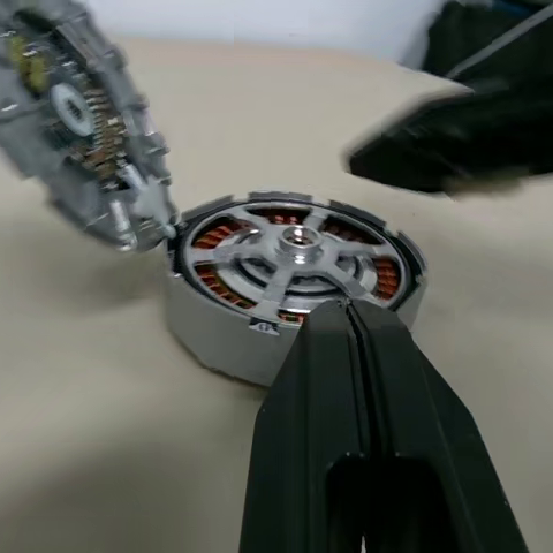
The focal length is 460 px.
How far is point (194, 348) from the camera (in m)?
0.15
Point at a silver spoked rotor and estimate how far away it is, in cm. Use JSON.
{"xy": [298, 247], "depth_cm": 16.1}
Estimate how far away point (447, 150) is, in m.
0.12
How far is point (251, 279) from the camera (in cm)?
15.3
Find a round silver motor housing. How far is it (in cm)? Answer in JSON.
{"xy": [290, 289], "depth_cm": 14.9}
